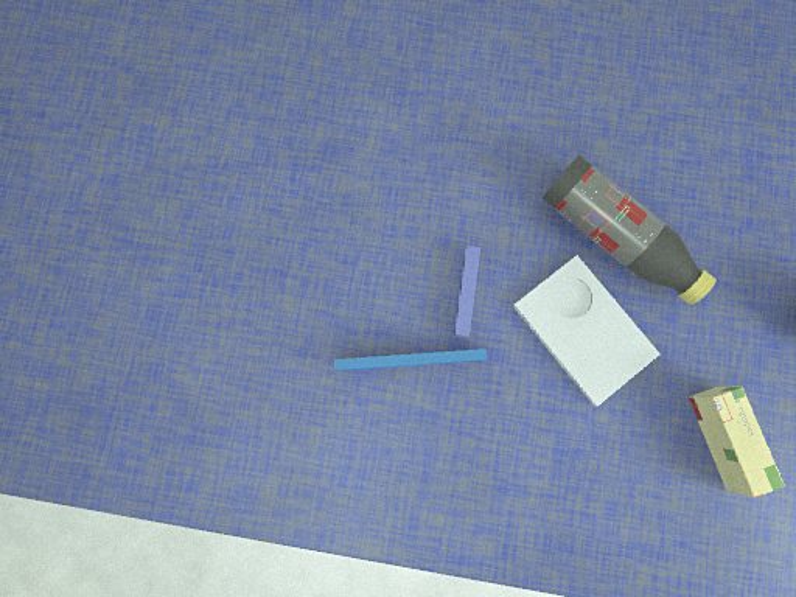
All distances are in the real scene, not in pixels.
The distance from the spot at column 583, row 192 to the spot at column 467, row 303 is 13.7 cm.
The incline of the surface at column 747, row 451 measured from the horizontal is 1°.
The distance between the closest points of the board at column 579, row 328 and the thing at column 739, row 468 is 4.5 cm.
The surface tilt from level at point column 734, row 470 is 89°.
